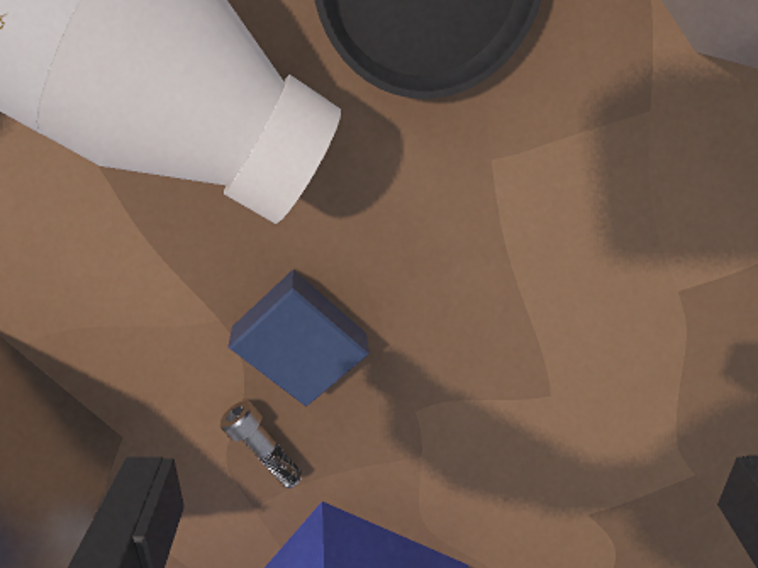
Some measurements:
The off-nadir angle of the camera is 27 degrees.
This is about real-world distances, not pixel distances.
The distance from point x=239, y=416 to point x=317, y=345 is 4 cm.
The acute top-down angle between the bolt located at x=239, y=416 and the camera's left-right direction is 61 degrees.
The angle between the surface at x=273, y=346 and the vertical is 90 degrees.
